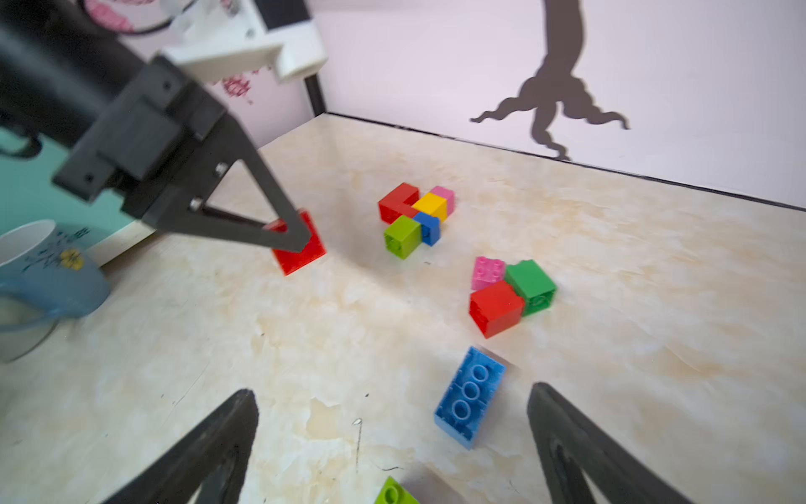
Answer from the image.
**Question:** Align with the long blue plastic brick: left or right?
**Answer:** For alignment with the long blue plastic brick, the direction of travel is right.

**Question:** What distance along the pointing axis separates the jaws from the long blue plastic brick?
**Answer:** The long blue plastic brick lies ahead of the gripper tips, along the gripper axis, by 93 millimetres.

